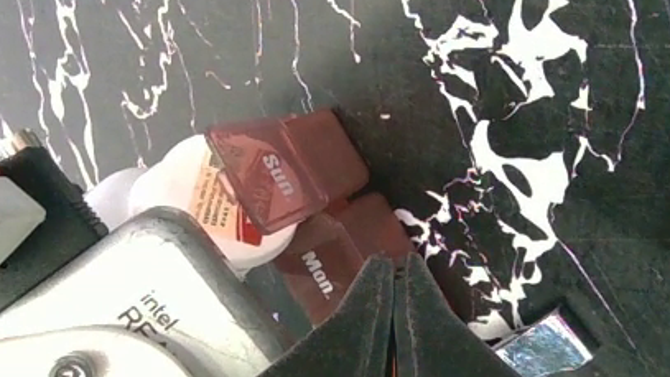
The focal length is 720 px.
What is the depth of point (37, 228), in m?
0.092
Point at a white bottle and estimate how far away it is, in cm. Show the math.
Pixel: (181, 185)
Edge pixels: (156, 165), (259, 264)
Span in pixels = √((259 − 156)² + (264 − 165)²) = 143 px
Physical span ≈ 3.8 cm
Depth = focal length × physical span ÷ span in pixels = 720 × 3.8 ÷ 143 = 19.1 cm
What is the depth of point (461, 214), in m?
0.193
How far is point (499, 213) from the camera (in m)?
0.184
